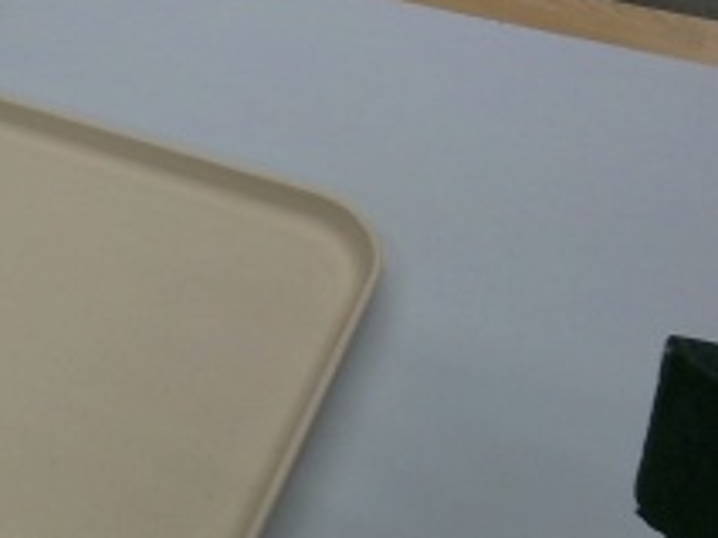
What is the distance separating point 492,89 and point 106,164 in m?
0.181

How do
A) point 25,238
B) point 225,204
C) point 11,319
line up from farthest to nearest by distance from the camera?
point 225,204 > point 25,238 > point 11,319

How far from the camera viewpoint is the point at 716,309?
0.919 feet

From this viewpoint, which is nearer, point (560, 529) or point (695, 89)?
point (560, 529)

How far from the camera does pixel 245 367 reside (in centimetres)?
23.1

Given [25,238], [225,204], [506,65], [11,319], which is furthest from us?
[506,65]

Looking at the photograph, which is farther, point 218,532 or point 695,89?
point 695,89

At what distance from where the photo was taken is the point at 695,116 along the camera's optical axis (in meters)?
0.363

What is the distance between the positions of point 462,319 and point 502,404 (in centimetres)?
3.5

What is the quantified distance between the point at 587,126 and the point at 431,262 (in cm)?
11.7

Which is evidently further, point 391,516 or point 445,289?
point 445,289

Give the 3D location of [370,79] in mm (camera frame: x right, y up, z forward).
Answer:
(4, 88, 357)

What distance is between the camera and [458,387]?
0.240 meters

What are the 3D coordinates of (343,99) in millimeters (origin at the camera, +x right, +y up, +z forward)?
(-8, 76, 343)

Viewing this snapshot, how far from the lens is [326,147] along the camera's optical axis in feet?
1.044

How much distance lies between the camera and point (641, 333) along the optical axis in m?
0.267

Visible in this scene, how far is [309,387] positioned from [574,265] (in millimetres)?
115

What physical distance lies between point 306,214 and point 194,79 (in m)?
0.110

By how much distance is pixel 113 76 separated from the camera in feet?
1.107

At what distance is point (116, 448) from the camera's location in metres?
0.204

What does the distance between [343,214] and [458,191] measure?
0.057 metres

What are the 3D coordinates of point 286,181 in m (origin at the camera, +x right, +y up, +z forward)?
(-0.028, 0.033, 0.281)

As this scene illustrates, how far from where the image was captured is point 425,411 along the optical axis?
0.232 m
